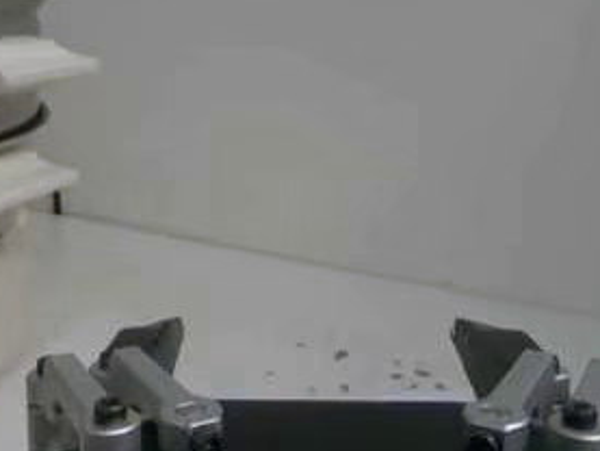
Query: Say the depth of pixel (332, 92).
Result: Pixel (332, 92) is at a depth of 60.0 centimeters.
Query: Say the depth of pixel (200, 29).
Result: Pixel (200, 29) is at a depth of 61.1 centimeters.
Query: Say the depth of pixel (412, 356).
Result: Pixel (412, 356) is at a depth of 50.7 centimeters.
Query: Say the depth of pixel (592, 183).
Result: Pixel (592, 183) is at a depth of 57.2 centimeters.
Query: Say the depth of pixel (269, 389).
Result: Pixel (269, 389) is at a depth of 44.8 centimeters.
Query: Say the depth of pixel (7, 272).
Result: Pixel (7, 272) is at a depth of 40.4 centimeters.
